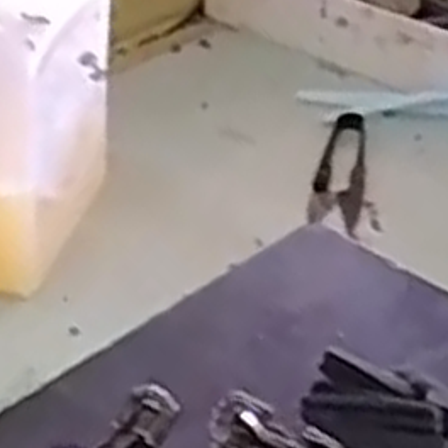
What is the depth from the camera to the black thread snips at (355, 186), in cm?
62.6
